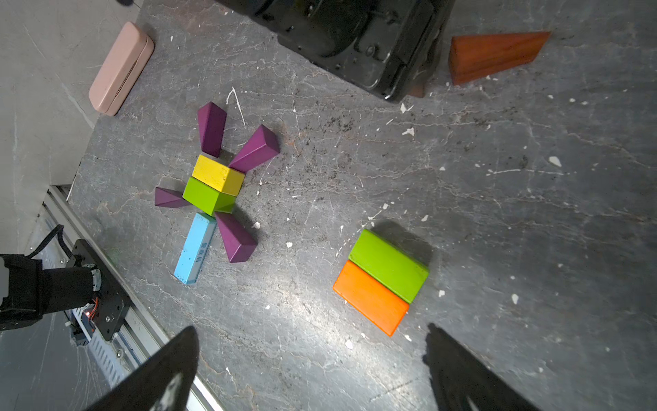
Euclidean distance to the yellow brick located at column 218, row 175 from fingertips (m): 0.237
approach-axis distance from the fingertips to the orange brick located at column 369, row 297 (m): 0.079
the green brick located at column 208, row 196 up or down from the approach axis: down
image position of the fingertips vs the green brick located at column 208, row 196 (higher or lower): lower
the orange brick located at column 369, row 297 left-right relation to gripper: right
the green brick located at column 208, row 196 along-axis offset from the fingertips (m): 0.194
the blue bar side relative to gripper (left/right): left
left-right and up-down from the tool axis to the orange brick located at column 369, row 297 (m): right 0.043 / down 0.063
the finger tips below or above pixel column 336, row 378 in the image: above
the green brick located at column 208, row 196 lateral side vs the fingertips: left
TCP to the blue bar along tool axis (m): 0.182
